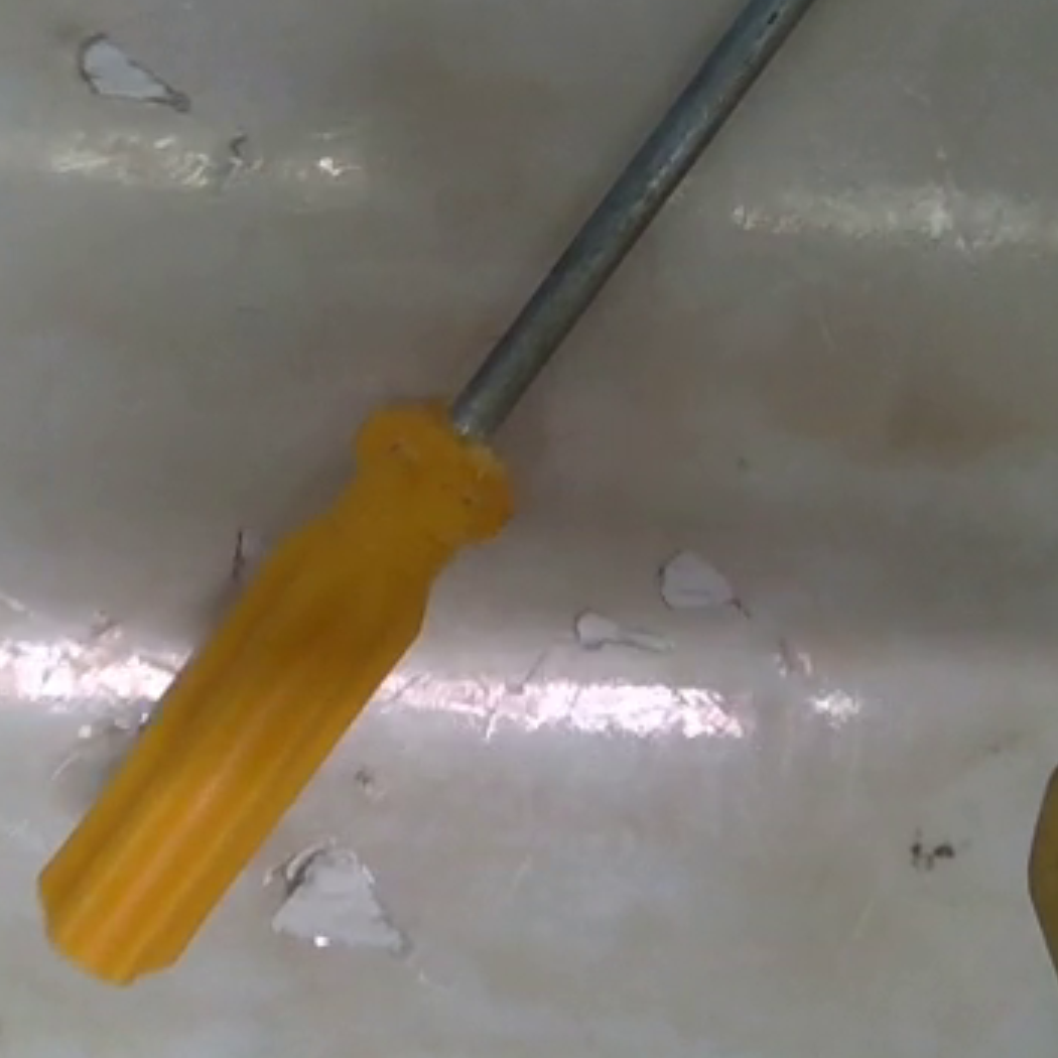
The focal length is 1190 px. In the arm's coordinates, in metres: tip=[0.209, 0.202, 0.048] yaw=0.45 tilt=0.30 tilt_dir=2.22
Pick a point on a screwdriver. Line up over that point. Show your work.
Screwdriver: at (297, 666)
Spot straight below the gripper: (480, 631)
Error right in the image ~ -0.018 m
Error up in the image ~ 0.001 m
Image right, in the arm's axes = (cos(yaw), sin(yaw)) = (cos(0.45), sin(0.45)) = (0.900, 0.435)
Image up, in the arm's axes = (-sin(yaw), cos(yaw)) = (-0.435, 0.900)
Move = error right * image right + error up * image up = -0.018 * (0.900, 0.435) + 0.001 * (-0.435, 0.900) = (-0.017, -0.007) m
Target = tip + move = (0.209, 0.202) + (-0.017, -0.007) = (0.192, 0.195) m
Length of the move = sqrt((-0.017)**2 + (-0.007)**2) = 0.018 m
Lined up already (within 0.02 m)? 0.018 < 0.02, so yes
